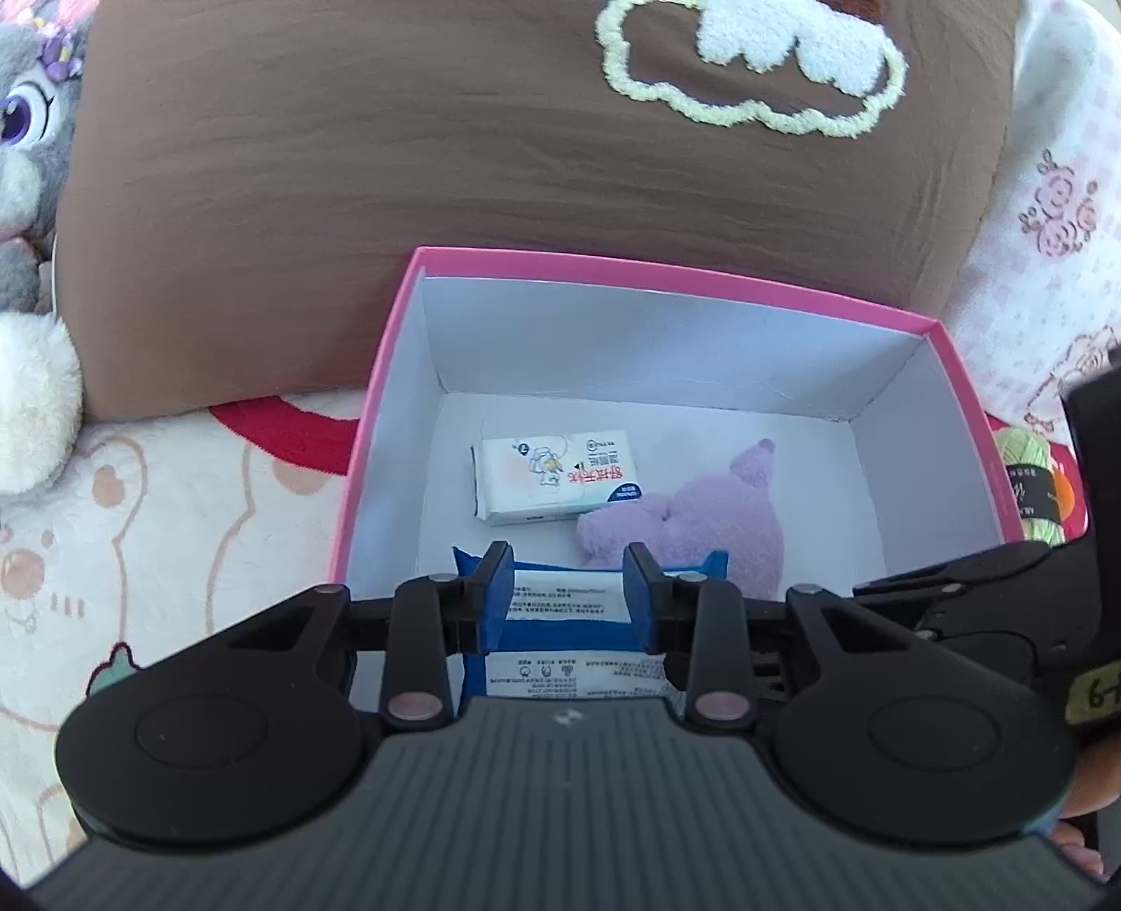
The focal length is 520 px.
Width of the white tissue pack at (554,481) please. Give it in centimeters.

approximately 4.4 cm

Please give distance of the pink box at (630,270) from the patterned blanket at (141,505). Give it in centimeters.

approximately 30.5 cm

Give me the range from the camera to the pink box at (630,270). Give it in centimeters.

approximately 22.4 cm

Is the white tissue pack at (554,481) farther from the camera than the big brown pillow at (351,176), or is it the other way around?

the white tissue pack

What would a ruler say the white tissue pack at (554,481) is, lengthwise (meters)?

approximately 0.082 m

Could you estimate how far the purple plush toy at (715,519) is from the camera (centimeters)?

approximately 23.6 cm

